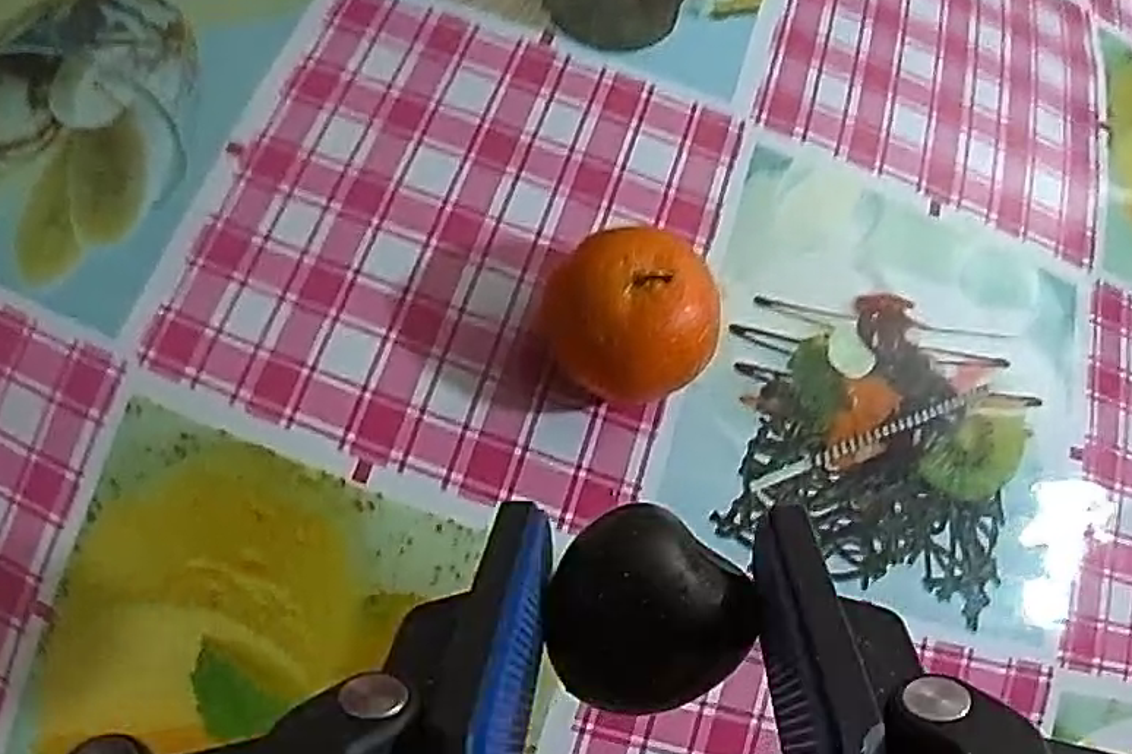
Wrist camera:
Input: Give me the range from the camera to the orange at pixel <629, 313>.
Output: 0.189 m, roughly.
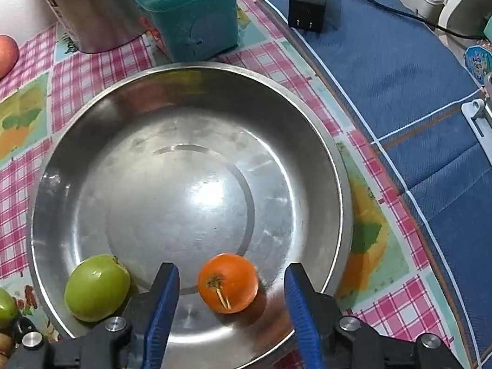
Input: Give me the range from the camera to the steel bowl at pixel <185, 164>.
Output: 0.219 m, roughly.
